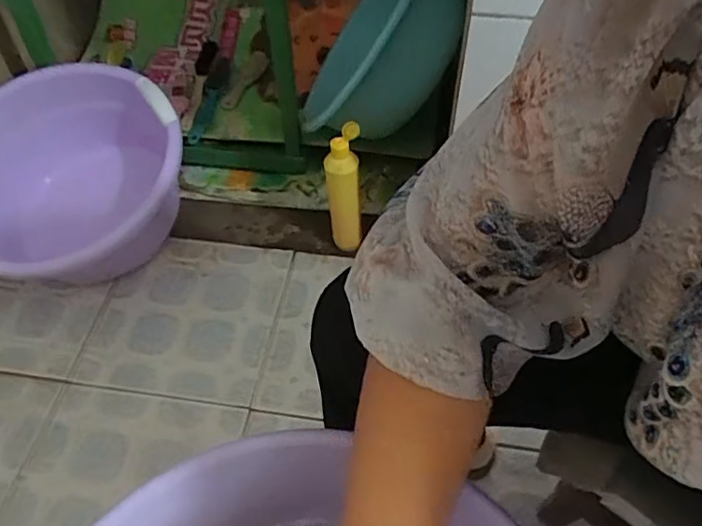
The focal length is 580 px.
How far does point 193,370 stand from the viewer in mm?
914

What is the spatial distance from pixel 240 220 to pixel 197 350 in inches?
10.64

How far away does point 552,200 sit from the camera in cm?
28.2

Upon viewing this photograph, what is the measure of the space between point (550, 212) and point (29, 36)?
1.11 m

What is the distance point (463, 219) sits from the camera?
1.058 feet

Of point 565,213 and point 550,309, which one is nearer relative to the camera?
point 565,213

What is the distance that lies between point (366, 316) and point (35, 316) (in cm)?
82.8

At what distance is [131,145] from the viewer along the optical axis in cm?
105.7

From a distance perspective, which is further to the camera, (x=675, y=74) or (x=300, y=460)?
(x=300, y=460)

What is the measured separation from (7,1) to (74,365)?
0.64 m

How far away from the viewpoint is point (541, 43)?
0.886 feet

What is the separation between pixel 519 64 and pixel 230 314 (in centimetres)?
76.8

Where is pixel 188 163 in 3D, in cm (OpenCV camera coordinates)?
(-31.7, -19.3, 113.7)

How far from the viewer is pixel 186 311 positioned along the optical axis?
38.56 inches

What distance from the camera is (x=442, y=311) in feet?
1.06

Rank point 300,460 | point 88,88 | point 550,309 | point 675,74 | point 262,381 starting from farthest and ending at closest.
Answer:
point 88,88
point 262,381
point 300,460
point 550,309
point 675,74

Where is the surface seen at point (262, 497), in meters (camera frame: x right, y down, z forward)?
(-0.068, 0.180, 0.448)

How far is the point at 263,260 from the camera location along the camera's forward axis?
3.353ft

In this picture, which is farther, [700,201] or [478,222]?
[478,222]

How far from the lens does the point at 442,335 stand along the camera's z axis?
1.070 ft

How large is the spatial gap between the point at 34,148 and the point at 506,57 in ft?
2.80

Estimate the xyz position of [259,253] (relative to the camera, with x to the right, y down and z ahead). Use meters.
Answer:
(-0.162, -0.017, 1.029)

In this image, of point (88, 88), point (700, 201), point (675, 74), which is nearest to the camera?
point (675, 74)
